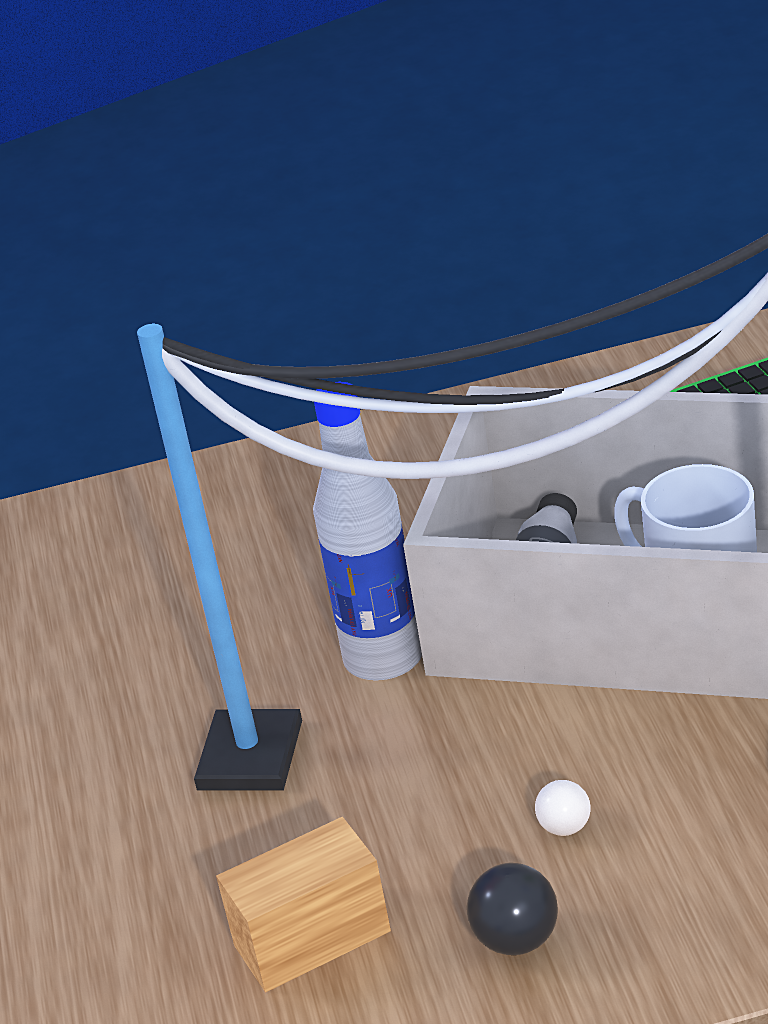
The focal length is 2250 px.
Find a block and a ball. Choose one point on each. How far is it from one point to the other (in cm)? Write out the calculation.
Block: at (304, 903), depth ≈ 138.7 cm
Ball: at (512, 909), depth ≈ 136.9 cm
Offset in the image plane ≈ 12.7 cm
Depth offset = 138.7 − 136.9 = 1.8 cm
Total distance = √(offset in the image plane² + depth offset²) = √(12.7² + 1.8²) = 12.8 cm
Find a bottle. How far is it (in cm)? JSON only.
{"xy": [364, 556], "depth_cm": 157.2}
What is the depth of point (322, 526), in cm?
157.0
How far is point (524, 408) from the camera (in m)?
1.703
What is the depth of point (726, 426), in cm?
166.4
